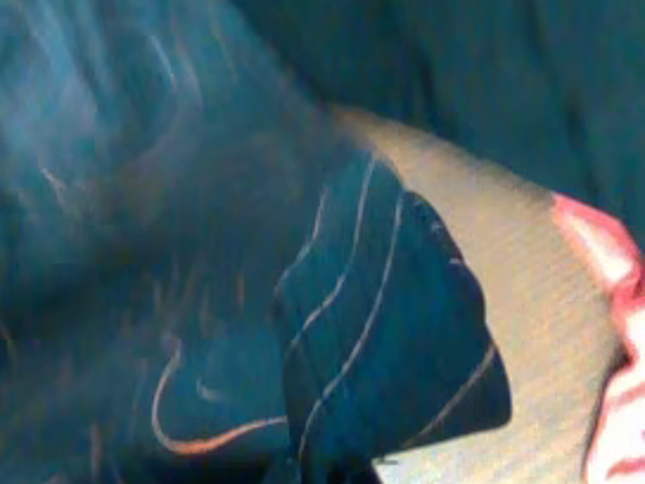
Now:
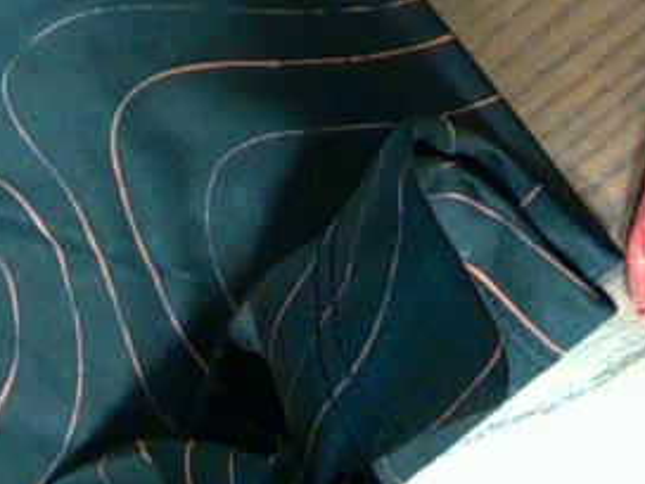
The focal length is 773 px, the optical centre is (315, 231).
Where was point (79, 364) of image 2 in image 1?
out of view
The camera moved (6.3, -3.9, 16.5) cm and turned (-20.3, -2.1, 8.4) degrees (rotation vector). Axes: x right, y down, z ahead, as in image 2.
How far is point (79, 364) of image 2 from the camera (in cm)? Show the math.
In image 1: out of view, so can't triangulate
Depth: about 18.6 cm
